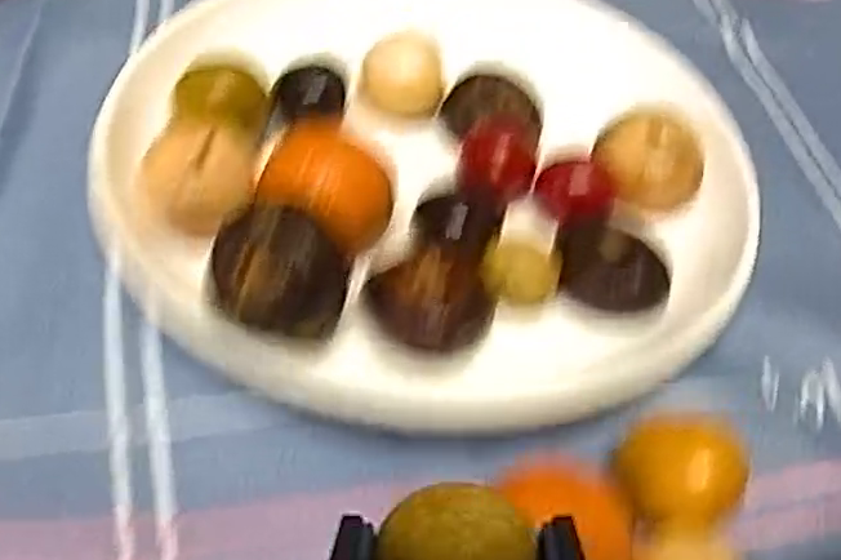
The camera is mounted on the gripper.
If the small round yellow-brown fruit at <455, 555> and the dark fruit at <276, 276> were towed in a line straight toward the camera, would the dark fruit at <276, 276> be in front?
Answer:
no
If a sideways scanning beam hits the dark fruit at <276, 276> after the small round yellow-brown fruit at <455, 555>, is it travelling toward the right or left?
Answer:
left
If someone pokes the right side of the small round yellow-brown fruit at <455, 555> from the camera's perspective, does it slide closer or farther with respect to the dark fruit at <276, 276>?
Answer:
closer
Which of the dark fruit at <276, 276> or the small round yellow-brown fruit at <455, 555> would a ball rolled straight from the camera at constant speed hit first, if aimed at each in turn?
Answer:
the small round yellow-brown fruit
